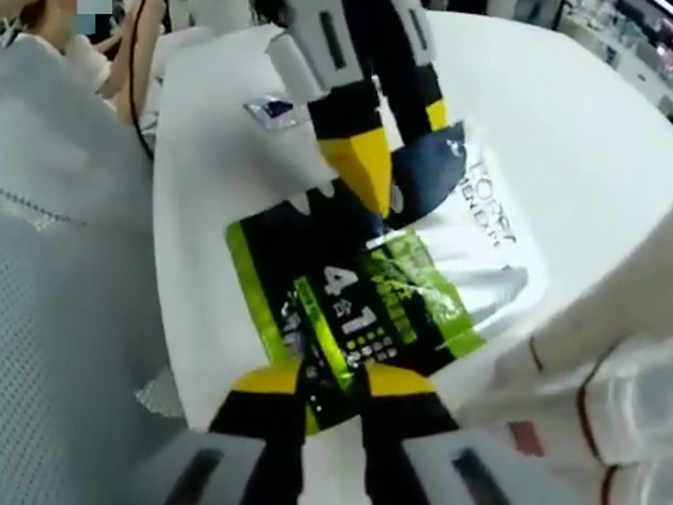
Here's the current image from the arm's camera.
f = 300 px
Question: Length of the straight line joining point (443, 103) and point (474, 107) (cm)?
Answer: Somewhere around 12.4 cm.

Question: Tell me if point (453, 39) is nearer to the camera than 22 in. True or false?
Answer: true

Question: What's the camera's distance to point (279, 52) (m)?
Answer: Around 0.090 m.

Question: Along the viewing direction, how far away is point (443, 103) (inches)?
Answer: 5.7 in, roughly.

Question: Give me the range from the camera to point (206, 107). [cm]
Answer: 23.3 cm from the camera.

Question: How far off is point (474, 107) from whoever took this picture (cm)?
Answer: 23.2 cm, roughly.

